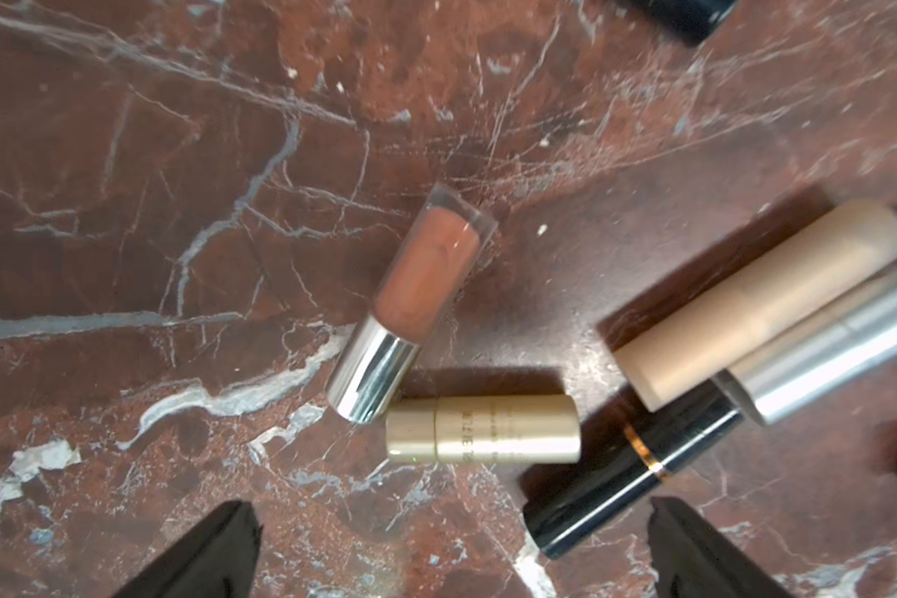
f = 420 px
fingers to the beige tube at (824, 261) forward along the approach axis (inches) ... 1.9
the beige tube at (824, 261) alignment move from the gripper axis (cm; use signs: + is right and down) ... [10.8, -3.9]
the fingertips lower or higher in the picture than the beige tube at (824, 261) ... lower
